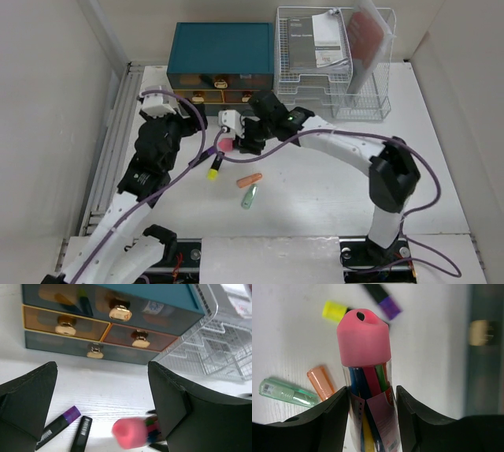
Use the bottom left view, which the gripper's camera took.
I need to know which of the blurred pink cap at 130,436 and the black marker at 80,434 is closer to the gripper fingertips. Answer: The blurred pink cap
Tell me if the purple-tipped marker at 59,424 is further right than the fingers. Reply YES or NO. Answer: NO
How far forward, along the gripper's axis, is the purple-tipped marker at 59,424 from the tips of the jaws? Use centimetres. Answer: Approximately 1.7 centimetres
